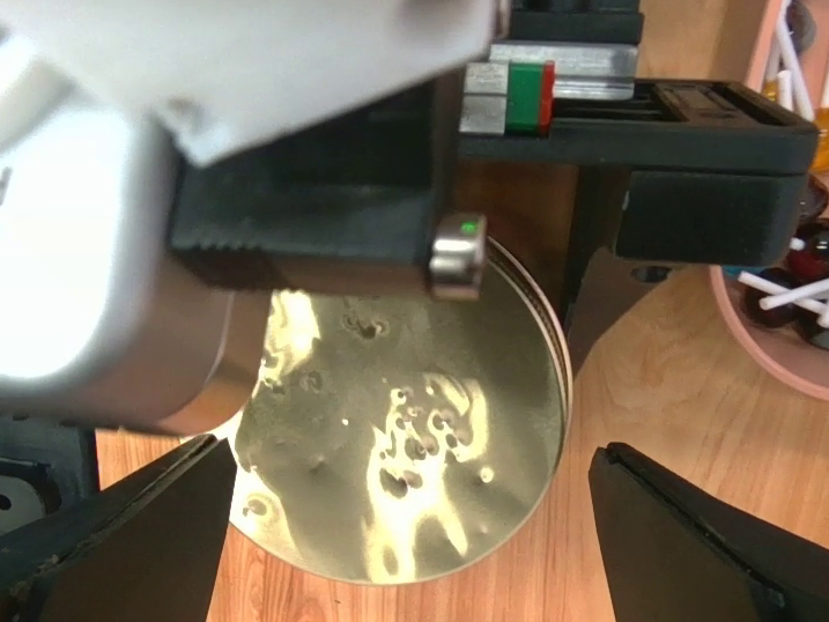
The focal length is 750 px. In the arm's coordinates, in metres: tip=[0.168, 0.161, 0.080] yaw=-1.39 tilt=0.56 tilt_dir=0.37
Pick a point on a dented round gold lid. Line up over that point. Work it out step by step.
Dented round gold lid: at (401, 423)
Spot straight below the gripper: (409, 455)
Offset right in the image ≈ -0.002 m
Offset up in the image ≈ 0.006 m
Image right, in the arm's axes = (cos(yaw), sin(yaw)) = (cos(-1.39), sin(-1.39)) = (0.180, -0.984)
Image up, in the arm's axes = (-sin(yaw), cos(yaw)) = (0.984, 0.180)
Move = offset right × image right + offset up × image up = -0.002 × (0.180, -0.984) + 0.006 × (0.984, 0.180) = (0.006, 0.003) m
Target = tip + move = (0.168, 0.161) + (0.006, 0.003) = (0.174, 0.164) m
Distance to move = √(0.006² + 0.003²) = 0.007 m
Lined up already (within 0.02 m)? 0.007 < 0.02, so yes
